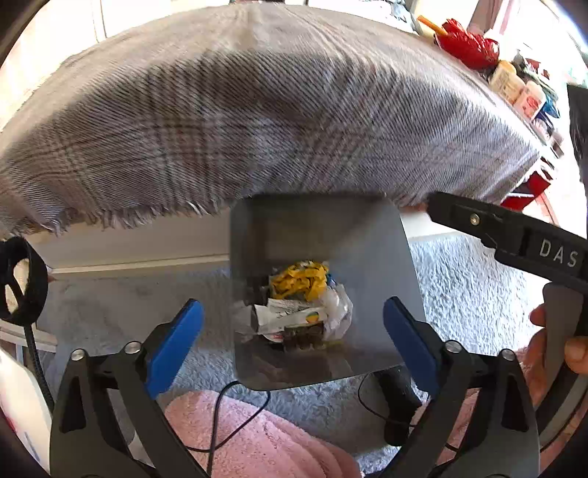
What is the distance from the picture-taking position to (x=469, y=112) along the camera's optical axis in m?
0.14

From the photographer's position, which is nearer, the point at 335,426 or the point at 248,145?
the point at 248,145

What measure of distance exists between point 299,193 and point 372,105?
12.2cm

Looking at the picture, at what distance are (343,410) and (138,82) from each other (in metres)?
0.52

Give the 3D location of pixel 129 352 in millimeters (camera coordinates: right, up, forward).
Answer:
(-63, -44, 61)

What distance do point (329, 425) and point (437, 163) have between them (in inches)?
18.10

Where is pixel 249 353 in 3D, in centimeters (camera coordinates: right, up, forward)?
(-3.8, -9.8, 17.1)

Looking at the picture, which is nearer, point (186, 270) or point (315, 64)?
point (315, 64)

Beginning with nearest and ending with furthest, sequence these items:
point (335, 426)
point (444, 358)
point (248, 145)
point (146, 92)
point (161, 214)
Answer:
point (444, 358), point (146, 92), point (248, 145), point (161, 214), point (335, 426)

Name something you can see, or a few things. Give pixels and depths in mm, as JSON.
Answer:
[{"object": "plaid cloth", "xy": [257, 121], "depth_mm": 137}, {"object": "grey bin", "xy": [397, 257], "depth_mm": 227}]

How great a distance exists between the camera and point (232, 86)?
0.11m

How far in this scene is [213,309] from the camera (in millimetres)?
392

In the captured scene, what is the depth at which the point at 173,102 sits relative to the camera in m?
0.11

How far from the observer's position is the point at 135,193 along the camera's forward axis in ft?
0.55

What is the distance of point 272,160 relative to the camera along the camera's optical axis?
0.17 m

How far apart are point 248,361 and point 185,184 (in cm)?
16.1

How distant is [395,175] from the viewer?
0.22 metres

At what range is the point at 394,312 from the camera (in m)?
0.10
